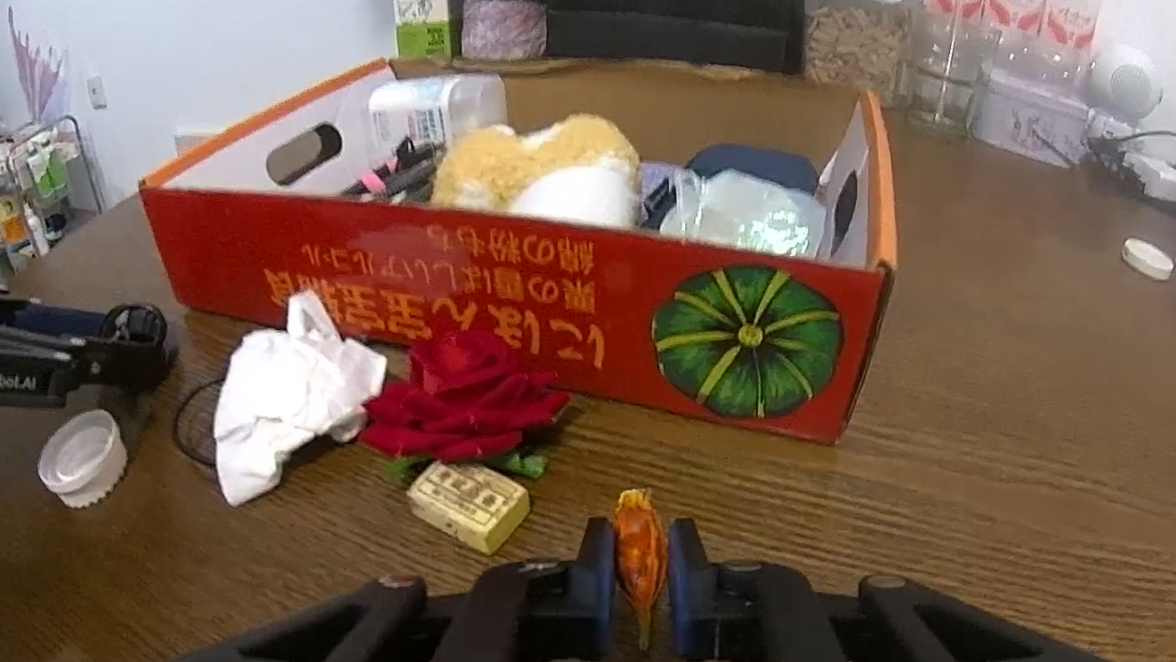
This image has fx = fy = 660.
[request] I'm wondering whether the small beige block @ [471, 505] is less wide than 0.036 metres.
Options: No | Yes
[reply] Yes
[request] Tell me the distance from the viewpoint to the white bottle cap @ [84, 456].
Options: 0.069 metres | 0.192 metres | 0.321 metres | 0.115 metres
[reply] 0.192 metres
